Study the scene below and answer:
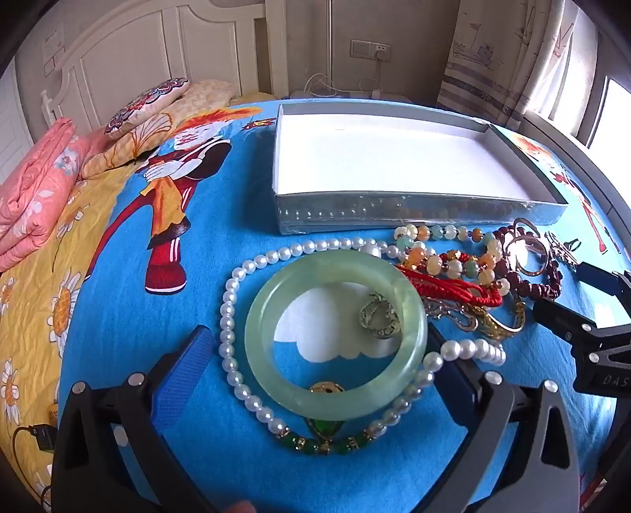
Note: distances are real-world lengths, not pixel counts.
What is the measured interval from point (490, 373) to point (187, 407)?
130mm

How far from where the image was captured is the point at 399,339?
4.38 inches

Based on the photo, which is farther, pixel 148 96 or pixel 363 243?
pixel 148 96

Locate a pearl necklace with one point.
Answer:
(228, 316)

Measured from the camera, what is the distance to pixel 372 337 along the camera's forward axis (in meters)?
0.11

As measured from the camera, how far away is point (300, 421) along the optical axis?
90 millimetres

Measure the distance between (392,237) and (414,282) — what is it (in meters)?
0.04

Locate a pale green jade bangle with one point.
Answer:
[335,334]

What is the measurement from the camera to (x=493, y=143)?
0.790 ft

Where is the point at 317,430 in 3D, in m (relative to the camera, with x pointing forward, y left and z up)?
(0.088, -0.001, -0.074)

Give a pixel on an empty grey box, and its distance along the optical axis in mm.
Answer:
(393, 214), 142 mm

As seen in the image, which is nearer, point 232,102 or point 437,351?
point 437,351

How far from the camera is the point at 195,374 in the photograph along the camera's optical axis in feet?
0.29

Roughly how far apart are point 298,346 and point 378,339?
3.9 centimetres

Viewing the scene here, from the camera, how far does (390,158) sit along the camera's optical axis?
0.21 metres

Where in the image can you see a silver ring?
(379,316)

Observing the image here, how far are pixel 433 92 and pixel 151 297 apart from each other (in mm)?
1254

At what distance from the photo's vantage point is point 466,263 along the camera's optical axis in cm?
11.2

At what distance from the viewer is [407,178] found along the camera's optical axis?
188 millimetres

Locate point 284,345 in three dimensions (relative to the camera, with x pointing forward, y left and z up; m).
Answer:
(0.112, 0.015, -0.042)

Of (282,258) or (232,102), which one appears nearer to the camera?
(282,258)
